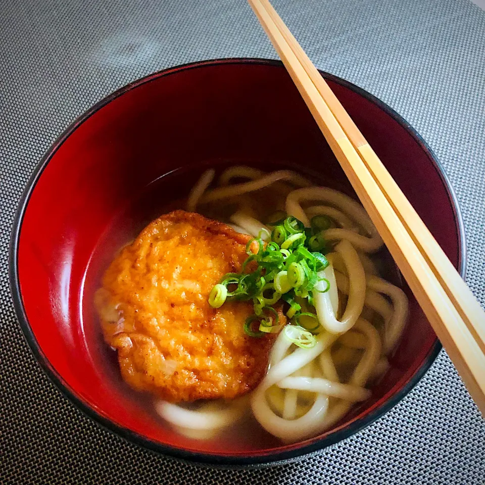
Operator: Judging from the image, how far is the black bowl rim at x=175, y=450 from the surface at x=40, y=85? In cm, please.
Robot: Around 19.3 centimetres, point to point.
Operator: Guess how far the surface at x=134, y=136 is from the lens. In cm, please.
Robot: That's 28.0 centimetres.
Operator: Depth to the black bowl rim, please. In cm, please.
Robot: 20.3 centimetres or so.
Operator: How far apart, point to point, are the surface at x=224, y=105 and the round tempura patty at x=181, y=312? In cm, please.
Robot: Around 8.3 centimetres, point to point.
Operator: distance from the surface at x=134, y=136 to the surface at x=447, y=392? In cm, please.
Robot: roughly 15.1 centimetres
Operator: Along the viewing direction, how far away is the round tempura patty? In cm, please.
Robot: I'd estimate 26.2 centimetres.
